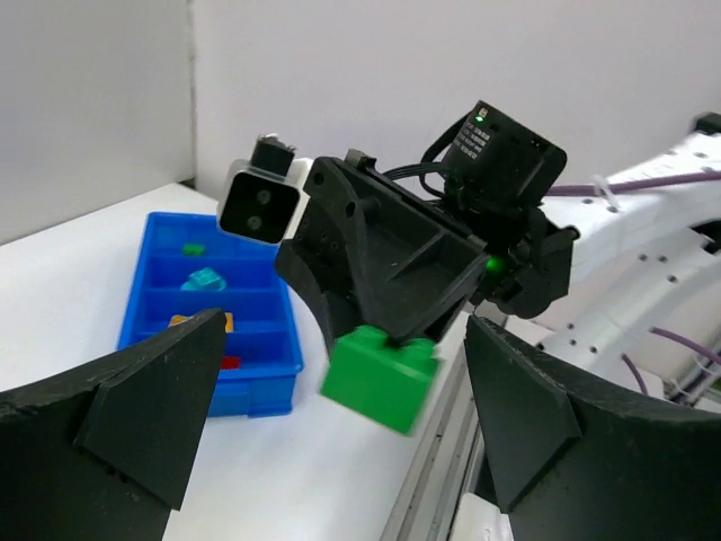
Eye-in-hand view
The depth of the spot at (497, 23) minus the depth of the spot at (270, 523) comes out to 186 mm.
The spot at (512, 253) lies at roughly 308 mm from the camera.
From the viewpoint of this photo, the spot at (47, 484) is 67 mm away.
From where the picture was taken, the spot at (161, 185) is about 942 mm away.
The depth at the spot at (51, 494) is 68 mm.
